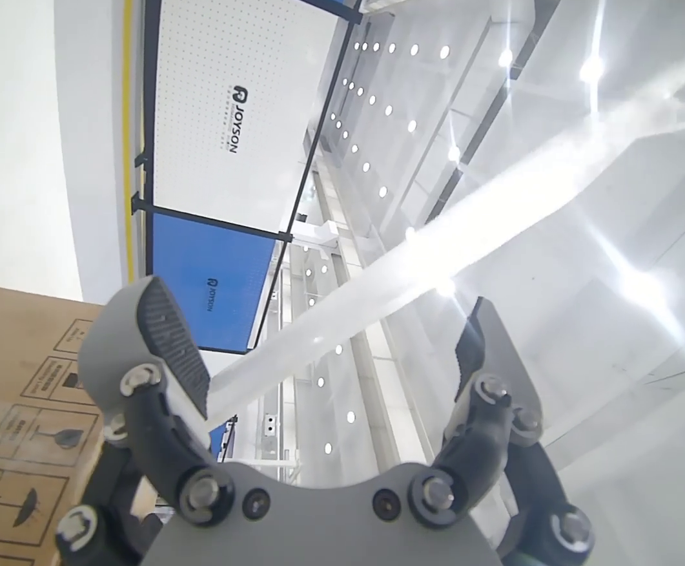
Nearer to camera: point (464, 486), or point (41, 503)?
Point (464, 486), it seems.
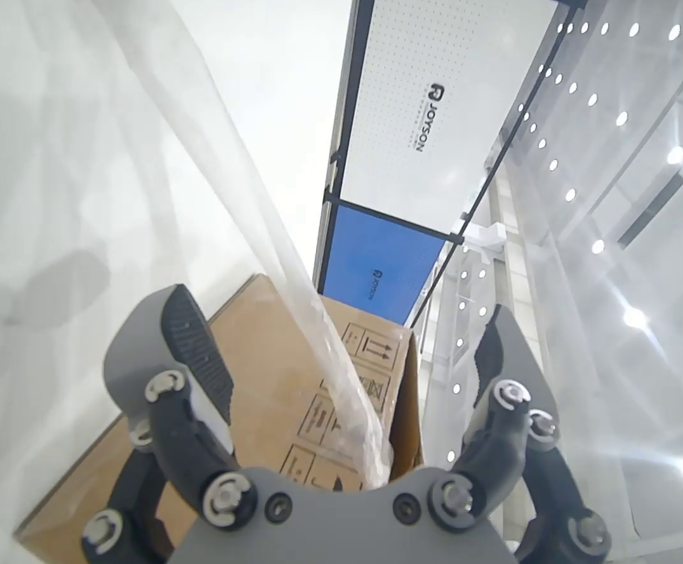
Nearer to camera: point (293, 96), or point (456, 60)?
Point (293, 96), it seems.
